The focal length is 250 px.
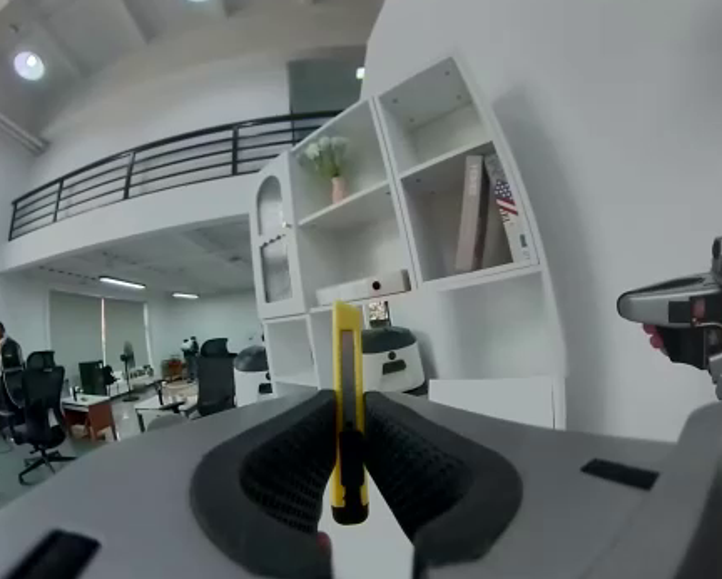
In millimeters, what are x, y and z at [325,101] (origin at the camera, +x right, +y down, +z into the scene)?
(-483, -2653, 2980)

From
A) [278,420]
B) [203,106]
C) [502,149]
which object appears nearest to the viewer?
[278,420]

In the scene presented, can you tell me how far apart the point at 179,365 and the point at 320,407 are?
6.996m

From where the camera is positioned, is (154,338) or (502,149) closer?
(502,149)

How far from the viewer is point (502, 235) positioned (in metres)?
0.664

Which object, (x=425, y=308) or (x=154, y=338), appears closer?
(x=425, y=308)

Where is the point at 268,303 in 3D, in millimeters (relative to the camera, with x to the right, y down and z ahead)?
(-372, 61, 975)

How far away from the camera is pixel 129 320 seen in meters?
4.618

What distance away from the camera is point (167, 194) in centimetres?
224.9

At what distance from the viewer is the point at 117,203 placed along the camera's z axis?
2148 millimetres

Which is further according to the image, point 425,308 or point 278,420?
point 425,308

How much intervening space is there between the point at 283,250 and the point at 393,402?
2.954 feet

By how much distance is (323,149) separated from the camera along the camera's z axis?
0.798m

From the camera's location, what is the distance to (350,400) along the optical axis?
10.9cm

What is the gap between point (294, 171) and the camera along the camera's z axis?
904mm

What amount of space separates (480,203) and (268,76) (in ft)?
12.658

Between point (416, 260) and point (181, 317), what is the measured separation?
263.04 inches

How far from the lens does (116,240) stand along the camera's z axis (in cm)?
213.8

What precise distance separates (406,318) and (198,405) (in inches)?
76.43

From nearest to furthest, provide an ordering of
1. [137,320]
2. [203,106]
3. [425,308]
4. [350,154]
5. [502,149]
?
[502,149] → [350,154] → [425,308] → [203,106] → [137,320]

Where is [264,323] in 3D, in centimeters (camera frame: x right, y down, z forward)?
(-39.9, 14.8, 100.9)

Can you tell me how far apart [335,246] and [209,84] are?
144.35 inches

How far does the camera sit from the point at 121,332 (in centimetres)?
443.6
